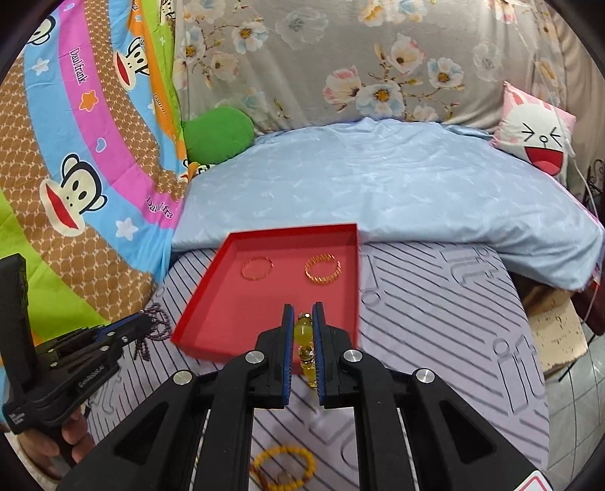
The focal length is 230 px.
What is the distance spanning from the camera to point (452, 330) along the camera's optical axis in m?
0.244

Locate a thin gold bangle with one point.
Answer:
(257, 268)

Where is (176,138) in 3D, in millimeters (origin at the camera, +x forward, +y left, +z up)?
(787, 531, 486)

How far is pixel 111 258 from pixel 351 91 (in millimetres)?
1062

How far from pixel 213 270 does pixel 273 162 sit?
0.503 m

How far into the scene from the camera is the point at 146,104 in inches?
20.79

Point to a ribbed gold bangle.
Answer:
[322,269]

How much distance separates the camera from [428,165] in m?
0.545

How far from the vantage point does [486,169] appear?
0.503m

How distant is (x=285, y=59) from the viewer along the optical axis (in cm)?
73.8

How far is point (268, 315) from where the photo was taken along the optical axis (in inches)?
12.94

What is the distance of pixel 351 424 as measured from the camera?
0.193 metres

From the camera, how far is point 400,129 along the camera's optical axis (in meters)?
0.813

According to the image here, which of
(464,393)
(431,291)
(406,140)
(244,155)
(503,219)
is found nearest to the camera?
(464,393)

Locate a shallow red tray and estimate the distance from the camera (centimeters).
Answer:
(204, 298), 34.6 centimeters

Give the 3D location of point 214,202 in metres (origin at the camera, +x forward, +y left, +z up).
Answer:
(0.587, 0.240, 0.138)

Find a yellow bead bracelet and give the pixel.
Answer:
[304, 332]

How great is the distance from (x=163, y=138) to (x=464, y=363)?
3.250 ft

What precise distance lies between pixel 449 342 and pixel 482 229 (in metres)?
0.229

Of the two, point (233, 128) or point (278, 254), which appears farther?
point (233, 128)

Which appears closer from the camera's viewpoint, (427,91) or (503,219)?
(503,219)
